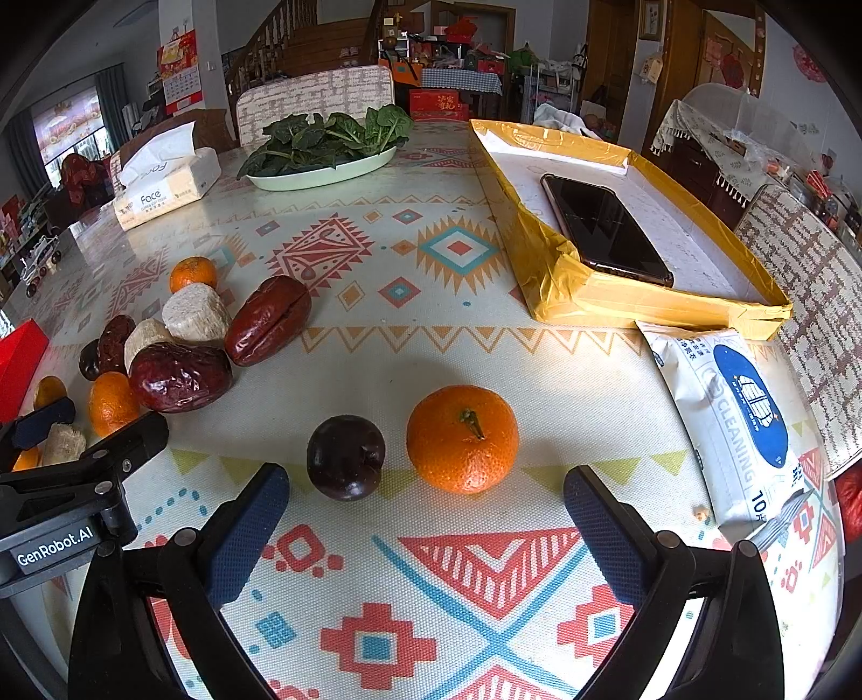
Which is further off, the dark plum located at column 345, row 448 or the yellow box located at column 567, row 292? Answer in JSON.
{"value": "yellow box"}
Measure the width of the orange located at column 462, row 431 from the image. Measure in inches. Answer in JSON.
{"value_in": 1.4}
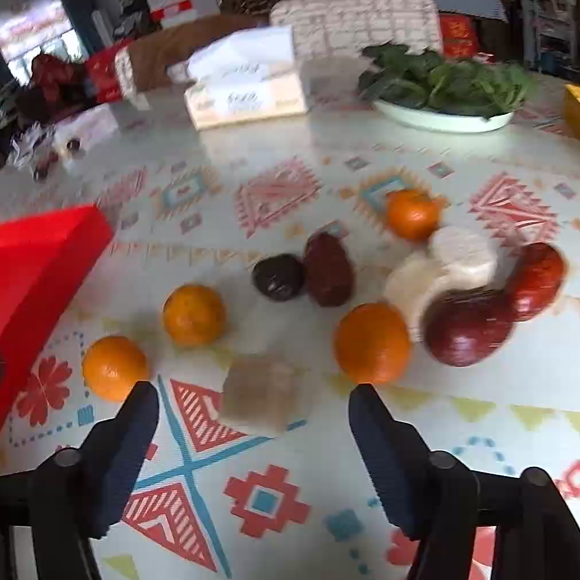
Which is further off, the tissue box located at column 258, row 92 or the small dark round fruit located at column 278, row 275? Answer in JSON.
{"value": "tissue box"}
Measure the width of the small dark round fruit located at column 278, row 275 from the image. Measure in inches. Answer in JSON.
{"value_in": 1.1}
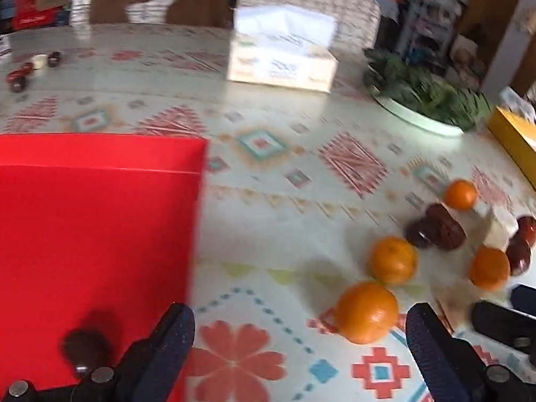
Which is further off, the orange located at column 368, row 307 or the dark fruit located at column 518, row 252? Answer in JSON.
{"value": "dark fruit"}
